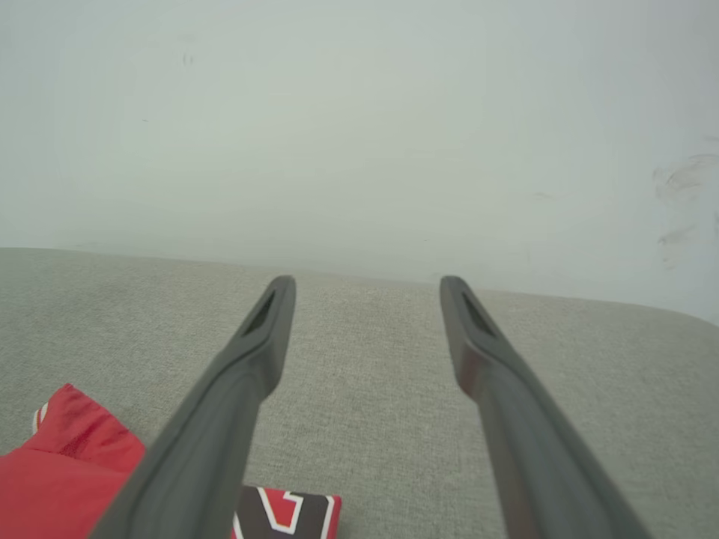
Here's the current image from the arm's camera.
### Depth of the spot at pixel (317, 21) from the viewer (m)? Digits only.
0.493

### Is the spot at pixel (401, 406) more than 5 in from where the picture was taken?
yes

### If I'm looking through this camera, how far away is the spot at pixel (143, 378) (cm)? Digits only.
29.0

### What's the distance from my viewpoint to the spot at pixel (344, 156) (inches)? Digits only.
22.4

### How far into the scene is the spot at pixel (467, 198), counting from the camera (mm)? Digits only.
563

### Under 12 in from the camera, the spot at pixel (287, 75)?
no

